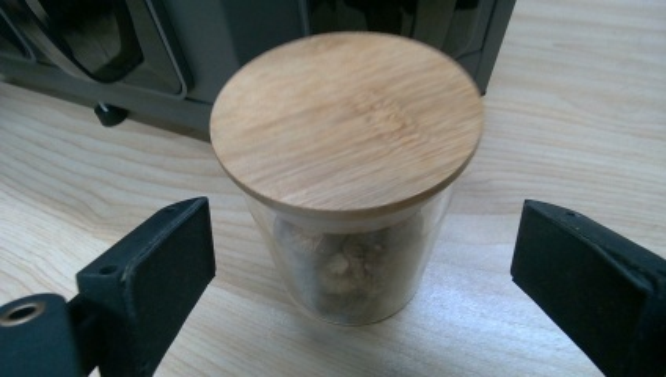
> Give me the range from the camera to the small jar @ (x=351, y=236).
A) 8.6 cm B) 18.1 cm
A
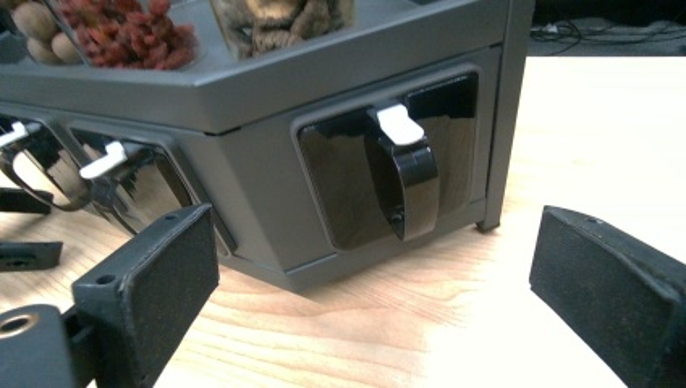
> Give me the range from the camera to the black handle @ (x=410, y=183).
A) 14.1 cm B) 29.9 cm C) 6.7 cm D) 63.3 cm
A
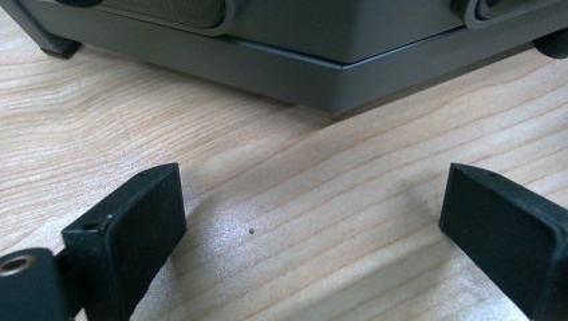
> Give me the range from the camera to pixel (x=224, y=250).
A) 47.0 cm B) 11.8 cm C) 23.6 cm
B
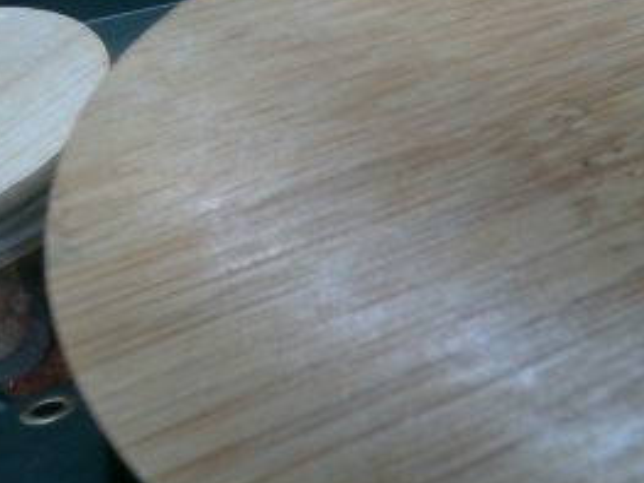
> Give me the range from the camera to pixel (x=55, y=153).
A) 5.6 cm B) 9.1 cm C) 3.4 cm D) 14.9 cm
B
